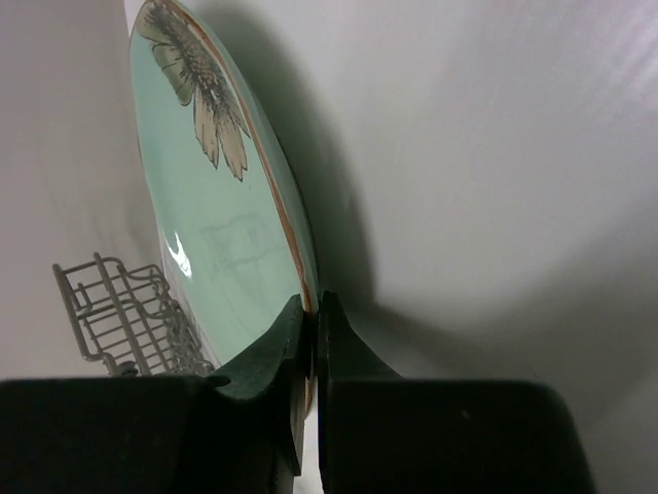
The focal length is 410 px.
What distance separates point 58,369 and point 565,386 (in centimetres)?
73.5

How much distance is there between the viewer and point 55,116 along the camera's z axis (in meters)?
0.349

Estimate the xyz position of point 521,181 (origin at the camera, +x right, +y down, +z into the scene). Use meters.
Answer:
(0.036, -0.013, 0.076)

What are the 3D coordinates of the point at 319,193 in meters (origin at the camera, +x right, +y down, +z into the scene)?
(-0.004, -0.019, 0.139)

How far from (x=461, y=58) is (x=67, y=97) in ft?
1.228

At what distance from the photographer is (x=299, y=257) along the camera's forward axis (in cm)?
12.4

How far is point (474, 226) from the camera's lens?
0.088 metres

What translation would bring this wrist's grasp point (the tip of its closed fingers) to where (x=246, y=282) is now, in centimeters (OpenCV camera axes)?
(-3.8, -0.3, 5.7)

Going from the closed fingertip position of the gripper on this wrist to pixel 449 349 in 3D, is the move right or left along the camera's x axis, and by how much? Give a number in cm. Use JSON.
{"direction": "right", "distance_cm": 3.6}

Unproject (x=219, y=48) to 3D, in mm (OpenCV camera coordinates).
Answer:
(-37, -67, 135)

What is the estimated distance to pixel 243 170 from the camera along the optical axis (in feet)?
0.551

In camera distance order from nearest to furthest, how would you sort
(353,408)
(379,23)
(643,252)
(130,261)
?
(353,408), (643,252), (379,23), (130,261)

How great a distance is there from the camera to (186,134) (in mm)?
209

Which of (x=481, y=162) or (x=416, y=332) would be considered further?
(x=416, y=332)

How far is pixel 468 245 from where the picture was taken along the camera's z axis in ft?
0.301

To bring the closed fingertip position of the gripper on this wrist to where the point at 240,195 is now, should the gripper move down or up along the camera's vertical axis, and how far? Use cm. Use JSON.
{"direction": "up", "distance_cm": 4.4}

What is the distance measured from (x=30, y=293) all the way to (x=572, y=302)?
1.916 ft

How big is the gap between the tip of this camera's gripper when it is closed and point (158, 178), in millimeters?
170

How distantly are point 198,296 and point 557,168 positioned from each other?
0.249 m

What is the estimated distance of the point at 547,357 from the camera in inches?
3.25

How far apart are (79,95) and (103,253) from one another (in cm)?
20.9

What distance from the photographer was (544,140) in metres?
0.070

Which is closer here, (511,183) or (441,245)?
(511,183)

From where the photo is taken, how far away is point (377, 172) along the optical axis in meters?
0.110

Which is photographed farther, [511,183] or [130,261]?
[130,261]

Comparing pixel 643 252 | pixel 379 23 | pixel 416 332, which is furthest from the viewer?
pixel 416 332
